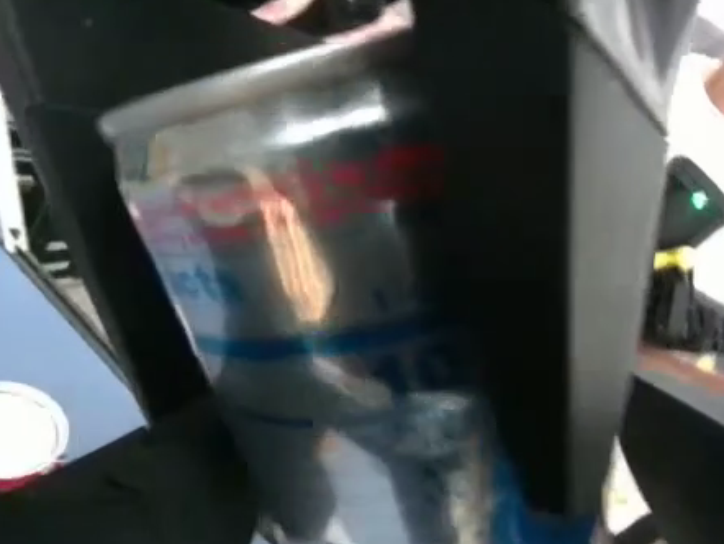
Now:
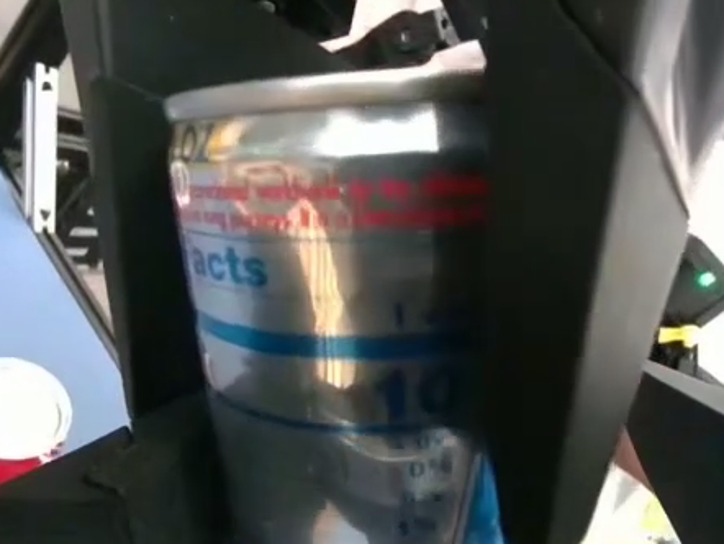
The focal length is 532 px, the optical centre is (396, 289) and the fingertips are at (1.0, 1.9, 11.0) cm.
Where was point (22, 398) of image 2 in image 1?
[15, 420]
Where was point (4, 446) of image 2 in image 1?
[3, 467]
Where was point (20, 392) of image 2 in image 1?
[12, 414]
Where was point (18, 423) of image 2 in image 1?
[15, 443]
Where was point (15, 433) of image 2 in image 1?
[13, 453]
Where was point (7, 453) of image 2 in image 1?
[8, 473]
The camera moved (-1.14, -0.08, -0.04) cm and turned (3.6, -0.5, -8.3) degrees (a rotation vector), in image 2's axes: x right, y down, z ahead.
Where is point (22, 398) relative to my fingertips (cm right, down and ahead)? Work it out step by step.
Match in image 1: (15, 420)
Lens distortion: small
With the camera's turn undone = (15, 420) rotated by (-3.6, 0.5, 8.3) degrees = (-1, 398)
Shift in x = -1 - 22 = -23 px
Pixels from centre = -1 - 396 = -397 px
Depth = (focal length × move right - pixels from centre × move ahead) / shift = (532 × (-1.14) - (-397) × (-0.04)) / (-23) = (-606.48 - 15.88) / (-23) = -622.36 / (-23) = 27.1 cm
Right of the camera ≈ -19.3 cm
Down from the camera ≈ 5.6 cm
From the fingertips = (right, down, depth) - fingertips = (-19.3, 5.6, 27.1) - (1.0, 1.9, 11.0) = (-20.3, 3.7, 16.1) cm
Between the fingers? no
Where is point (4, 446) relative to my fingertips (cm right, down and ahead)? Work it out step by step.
Match in image 1: (3, 467)
Lens distortion: small
With the camera's turn undone = (3, 467) rotated by (-3.6, 0.5, 8.3) degrees = (-22, 444)
Shift in x = -22 - 4 = -26 px
Pixels from centre = -22 - 396 = -418 px
Depth = (focal length × move right - pixels from centre × move ahead) / shift = (532 × (-1.14) - (-418) × (-0.04)) / (-26) = (-606.48 - 16.72) / (-26) = -623.2 / (-26) = 24.0 cm
Right of the camera ≈ -17.9 cm
Down from the camera ≈ 7.2 cm
From the fingertips = (right, down, depth) - fingertips = (-17.9, 7.2, 24.0) - (1.0, 1.9, 11.0) = (-18.9, 5.3, 13.0) cm
Between the fingers? no
